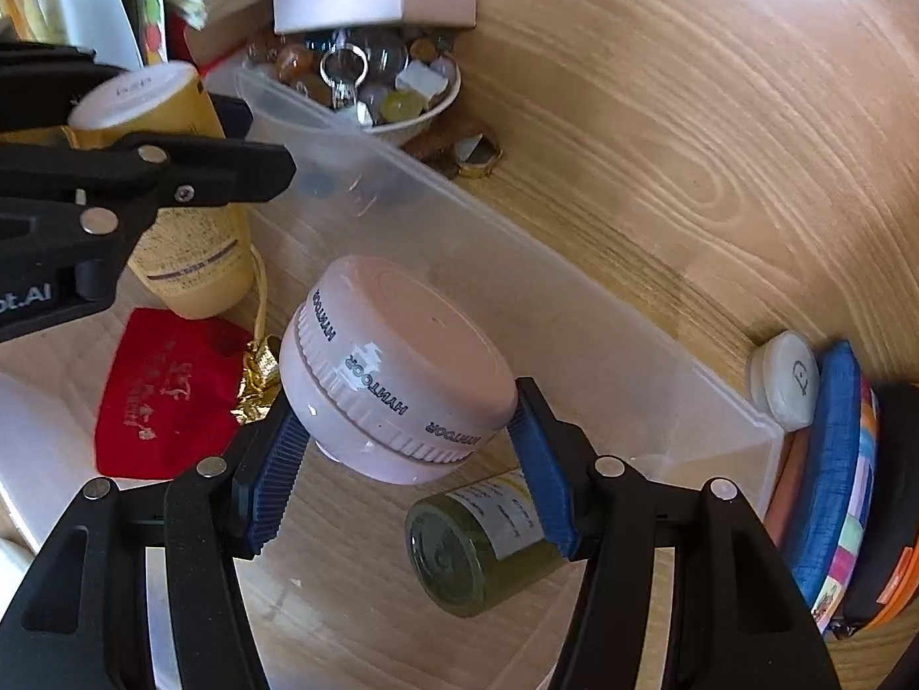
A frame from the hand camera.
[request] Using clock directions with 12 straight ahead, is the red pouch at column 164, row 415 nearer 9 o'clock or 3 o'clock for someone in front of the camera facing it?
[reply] 3 o'clock
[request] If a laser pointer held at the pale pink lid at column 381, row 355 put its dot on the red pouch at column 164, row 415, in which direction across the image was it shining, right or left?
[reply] left
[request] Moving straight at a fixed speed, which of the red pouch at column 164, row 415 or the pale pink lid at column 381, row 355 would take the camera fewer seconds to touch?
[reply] the pale pink lid
